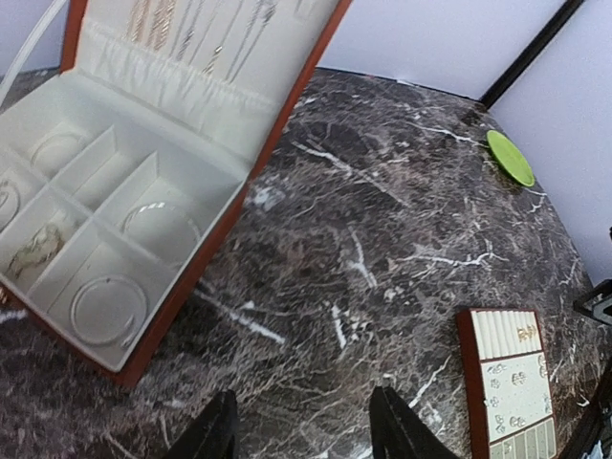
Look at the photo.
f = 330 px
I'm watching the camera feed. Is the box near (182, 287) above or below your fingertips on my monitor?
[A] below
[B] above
B
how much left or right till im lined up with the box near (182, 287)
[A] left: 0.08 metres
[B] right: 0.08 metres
A
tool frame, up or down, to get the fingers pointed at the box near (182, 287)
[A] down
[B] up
A
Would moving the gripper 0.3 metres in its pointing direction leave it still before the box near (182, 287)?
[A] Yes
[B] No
B
